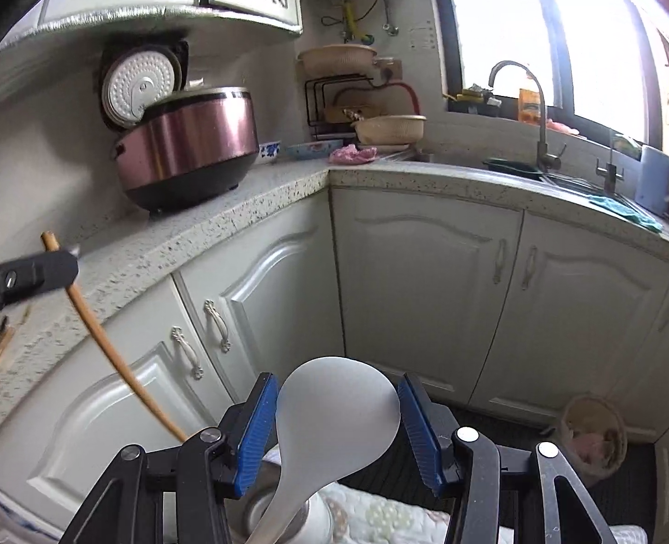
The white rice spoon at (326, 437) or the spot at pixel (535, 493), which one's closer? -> the spot at pixel (535, 493)
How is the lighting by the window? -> Very bright and overexposed
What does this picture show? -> A robot gripper with blue pads is in a kitchen with white cabinets and a speckled counter, with a white spoon-shaped utensil between its jaws.
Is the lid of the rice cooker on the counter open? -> Yes, a round silvery inner lid is standing up behind the pot.
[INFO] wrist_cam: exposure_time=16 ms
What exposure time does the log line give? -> 16 ms
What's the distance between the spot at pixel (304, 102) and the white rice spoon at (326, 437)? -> 44.3 inches
